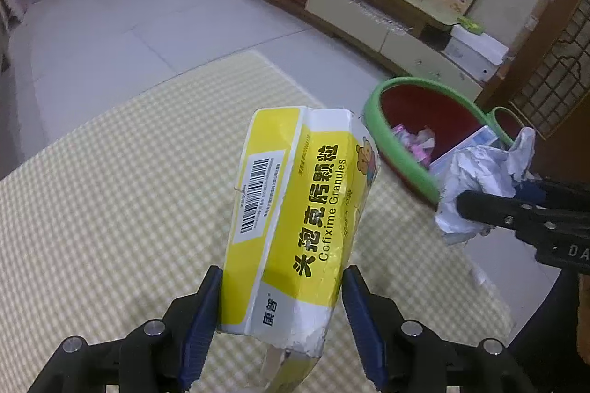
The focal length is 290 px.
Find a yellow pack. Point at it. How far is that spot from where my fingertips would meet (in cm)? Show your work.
Where the fingertips would meet: pixel (283, 279), depth ≈ 13.1 cm
Yellow pack: pixel (307, 167), depth ≈ 12.6 cm
Ahead = object depth − fingertip depth = 12.6 − 13.1 = -0.5 cm
Right of the fingertips ≈ 1.1 cm
Down from the fingertips ≈ -5.1 cm
Straight-line distance = √(ahead² + right² + down²) = √((-0.5)² + 1.1² + (-5.1)²) = 5.2 cm
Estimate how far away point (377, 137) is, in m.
0.313
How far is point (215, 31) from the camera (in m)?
1.176
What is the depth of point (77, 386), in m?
0.048
